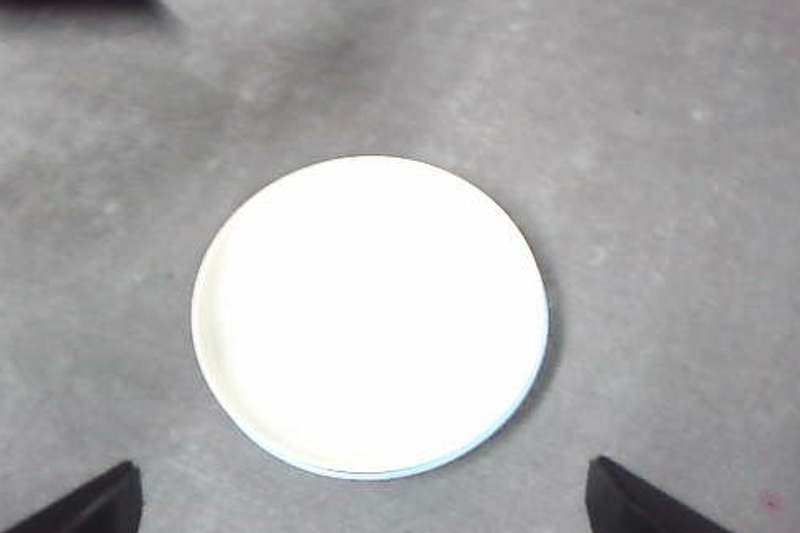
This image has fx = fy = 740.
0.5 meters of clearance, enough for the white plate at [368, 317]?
Yes.
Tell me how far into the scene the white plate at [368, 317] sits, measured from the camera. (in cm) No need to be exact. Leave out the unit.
45
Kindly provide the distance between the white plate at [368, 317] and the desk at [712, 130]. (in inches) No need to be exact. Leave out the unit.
11
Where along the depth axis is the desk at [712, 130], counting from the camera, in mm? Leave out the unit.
501
